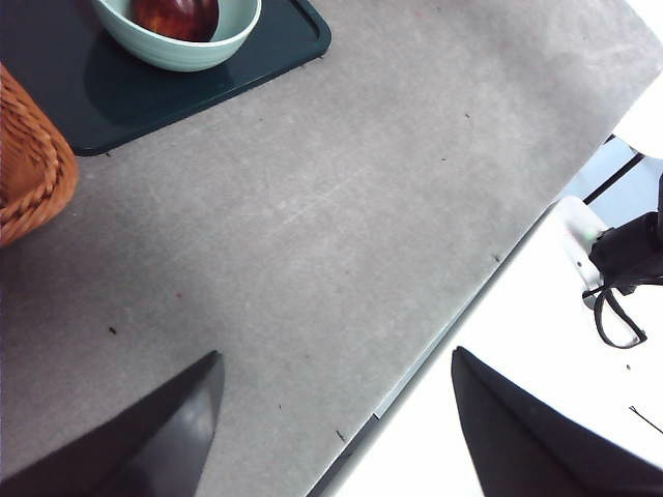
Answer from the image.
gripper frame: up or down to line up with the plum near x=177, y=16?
up

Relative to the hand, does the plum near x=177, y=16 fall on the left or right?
left

